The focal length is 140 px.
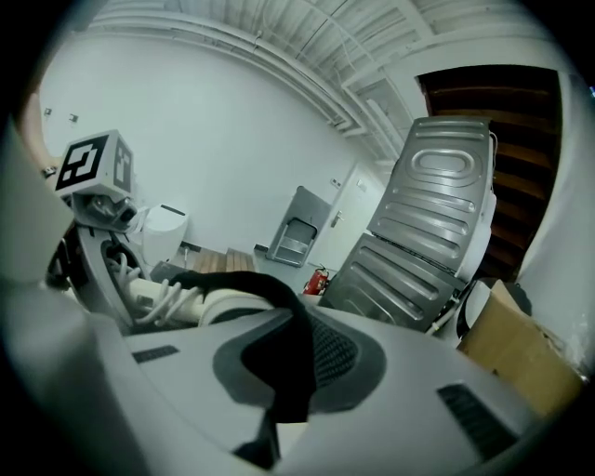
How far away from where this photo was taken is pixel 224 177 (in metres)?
1.546

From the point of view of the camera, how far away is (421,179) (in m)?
0.522

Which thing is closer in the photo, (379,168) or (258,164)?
(258,164)

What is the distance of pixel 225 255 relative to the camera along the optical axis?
73.04 inches

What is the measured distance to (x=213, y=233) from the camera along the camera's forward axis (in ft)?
5.649

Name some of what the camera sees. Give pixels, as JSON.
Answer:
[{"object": "dryer", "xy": [221, 302]}]

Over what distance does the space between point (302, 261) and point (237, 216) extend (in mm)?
1220

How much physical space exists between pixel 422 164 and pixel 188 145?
2.197m

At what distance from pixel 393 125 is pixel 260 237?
8.065 ft

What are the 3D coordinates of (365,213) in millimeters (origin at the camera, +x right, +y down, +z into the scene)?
(1354, -471, 2790)

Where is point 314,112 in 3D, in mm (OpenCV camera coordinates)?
(190, -1816, 1658)

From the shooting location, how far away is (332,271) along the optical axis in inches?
112.91

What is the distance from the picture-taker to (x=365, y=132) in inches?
63.95

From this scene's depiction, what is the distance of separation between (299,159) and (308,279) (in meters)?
1.767

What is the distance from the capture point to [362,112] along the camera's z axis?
1.450 metres

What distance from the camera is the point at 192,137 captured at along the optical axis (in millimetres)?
1210

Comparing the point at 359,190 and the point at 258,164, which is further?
the point at 359,190

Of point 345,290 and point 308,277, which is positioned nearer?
point 345,290
